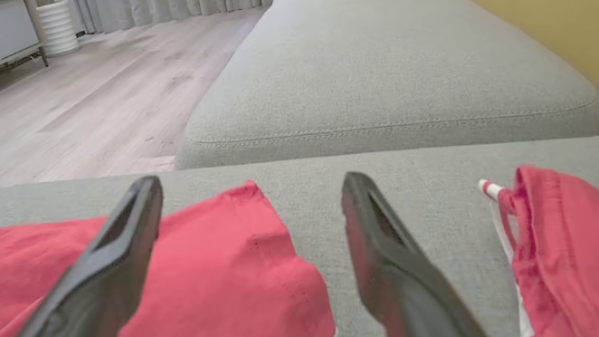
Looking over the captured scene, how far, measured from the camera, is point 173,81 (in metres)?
1.994

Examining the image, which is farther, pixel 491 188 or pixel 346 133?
pixel 346 133

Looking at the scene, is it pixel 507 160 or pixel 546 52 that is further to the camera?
pixel 546 52

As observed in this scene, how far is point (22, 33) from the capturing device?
2.517m

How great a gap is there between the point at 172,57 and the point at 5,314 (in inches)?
93.61

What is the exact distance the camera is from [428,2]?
994 millimetres

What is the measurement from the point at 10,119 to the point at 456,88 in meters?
1.995

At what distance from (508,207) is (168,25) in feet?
11.516

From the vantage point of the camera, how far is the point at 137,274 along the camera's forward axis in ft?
0.272

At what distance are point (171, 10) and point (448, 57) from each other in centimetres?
338.8

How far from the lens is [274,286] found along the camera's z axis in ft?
0.688

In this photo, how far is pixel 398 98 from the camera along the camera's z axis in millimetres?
574

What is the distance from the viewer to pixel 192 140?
59.9cm

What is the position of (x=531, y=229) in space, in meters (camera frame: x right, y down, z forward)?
(0.111, 0.029, 0.229)

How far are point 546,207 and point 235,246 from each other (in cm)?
15.0

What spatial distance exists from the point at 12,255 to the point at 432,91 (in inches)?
19.28

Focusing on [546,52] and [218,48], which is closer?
[546,52]

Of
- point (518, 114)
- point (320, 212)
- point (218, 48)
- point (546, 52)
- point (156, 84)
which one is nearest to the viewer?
point (320, 212)

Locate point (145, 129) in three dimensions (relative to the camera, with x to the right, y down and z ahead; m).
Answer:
(-0.555, -0.141, 1.549)

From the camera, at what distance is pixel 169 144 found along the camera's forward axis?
1.391 m

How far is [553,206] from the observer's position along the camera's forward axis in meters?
0.224

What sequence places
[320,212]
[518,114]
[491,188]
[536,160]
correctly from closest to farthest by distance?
[491,188] < [320,212] < [536,160] < [518,114]

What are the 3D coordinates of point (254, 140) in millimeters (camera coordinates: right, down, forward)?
(-59, -36, 574)
